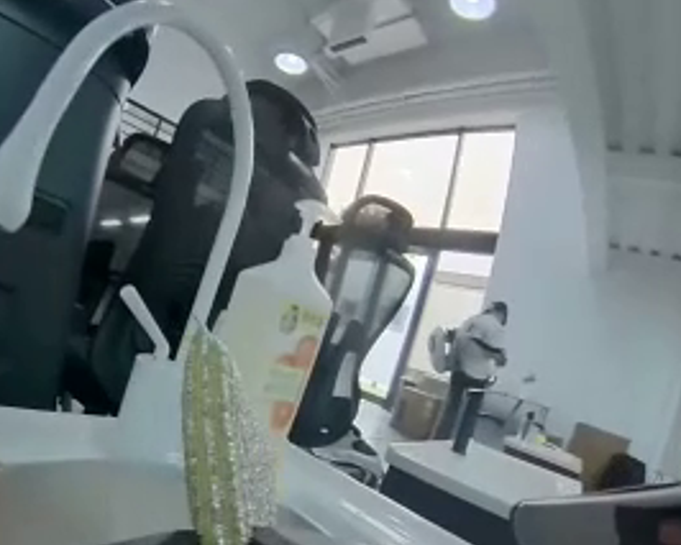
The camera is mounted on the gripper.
the point at (567, 359) camera range: 4.13 m
depth at the point at (390, 269): 1.38 m
Distance (the point at (390, 269), the point at (482, 252)): 4.44 m
the point at (262, 39) → the point at (464, 29) length: 3.00 m
depth reading for the point at (464, 29): 5.35 m
